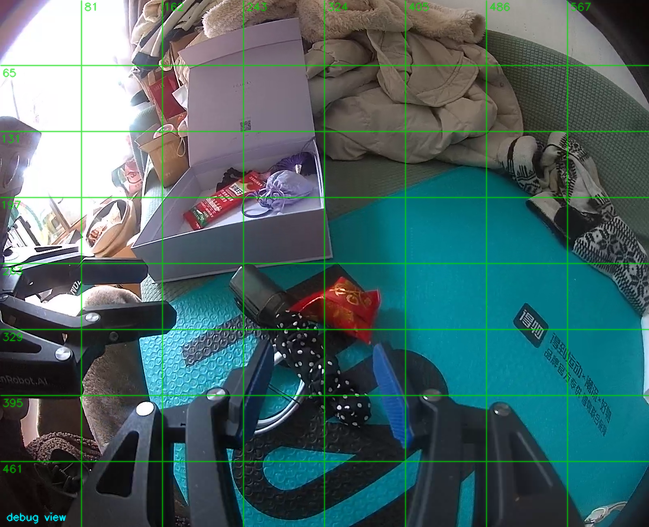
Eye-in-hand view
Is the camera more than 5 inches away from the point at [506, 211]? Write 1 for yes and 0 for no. 1
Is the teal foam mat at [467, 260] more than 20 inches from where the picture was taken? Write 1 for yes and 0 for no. 0
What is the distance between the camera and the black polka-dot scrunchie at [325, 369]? 6.1 inches
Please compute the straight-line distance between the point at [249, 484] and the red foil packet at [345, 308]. 6.0 inches
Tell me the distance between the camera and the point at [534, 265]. 8.7 inches
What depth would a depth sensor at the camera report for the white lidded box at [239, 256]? 9.7 inches
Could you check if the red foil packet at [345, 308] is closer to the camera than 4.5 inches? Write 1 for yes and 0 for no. 0
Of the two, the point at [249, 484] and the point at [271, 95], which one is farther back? the point at [271, 95]
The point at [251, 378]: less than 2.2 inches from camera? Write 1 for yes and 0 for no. 0
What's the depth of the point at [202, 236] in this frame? 8.7 inches
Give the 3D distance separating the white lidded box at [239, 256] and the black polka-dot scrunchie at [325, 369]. 5.9 inches
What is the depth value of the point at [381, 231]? 10.9 inches
